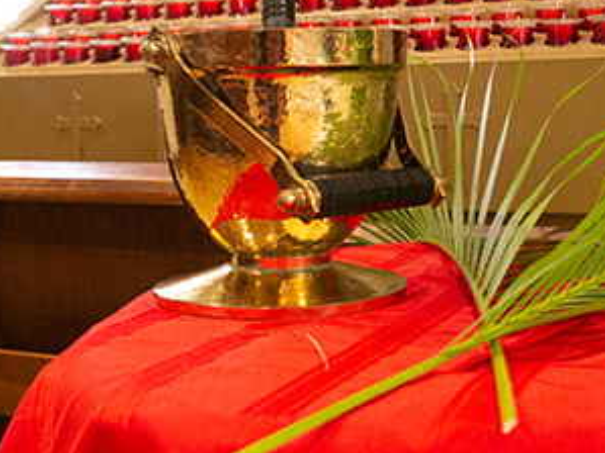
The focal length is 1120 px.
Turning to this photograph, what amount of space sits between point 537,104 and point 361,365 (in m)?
2.62

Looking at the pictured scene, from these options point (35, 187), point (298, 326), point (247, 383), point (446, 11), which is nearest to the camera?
point (247, 383)

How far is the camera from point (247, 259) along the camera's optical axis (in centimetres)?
91

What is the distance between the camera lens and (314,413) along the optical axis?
625 millimetres

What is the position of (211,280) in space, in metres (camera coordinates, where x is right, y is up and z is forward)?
(-0.07, -0.04, 0.92)

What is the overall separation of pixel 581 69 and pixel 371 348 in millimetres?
2551

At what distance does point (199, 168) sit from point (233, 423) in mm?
264

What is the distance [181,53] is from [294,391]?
11.3 inches

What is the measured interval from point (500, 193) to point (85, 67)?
1669 millimetres

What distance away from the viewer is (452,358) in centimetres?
70

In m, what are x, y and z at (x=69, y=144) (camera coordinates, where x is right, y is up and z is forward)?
(-0.83, 0.29, 3.99)

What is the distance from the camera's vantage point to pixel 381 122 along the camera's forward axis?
884mm

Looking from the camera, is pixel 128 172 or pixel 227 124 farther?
pixel 128 172

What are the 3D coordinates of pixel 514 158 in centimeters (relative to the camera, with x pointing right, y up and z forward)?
(62, 20, 325)

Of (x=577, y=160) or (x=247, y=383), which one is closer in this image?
(x=247, y=383)

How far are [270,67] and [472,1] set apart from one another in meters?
3.14

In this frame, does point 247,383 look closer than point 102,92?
Yes

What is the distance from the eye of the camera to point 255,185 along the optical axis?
83cm

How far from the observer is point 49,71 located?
4.08 metres

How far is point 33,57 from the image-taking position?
423 centimetres

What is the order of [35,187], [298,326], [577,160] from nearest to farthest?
[298,326] < [35,187] < [577,160]

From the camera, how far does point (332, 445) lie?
619mm

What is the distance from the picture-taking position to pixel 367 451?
612 mm
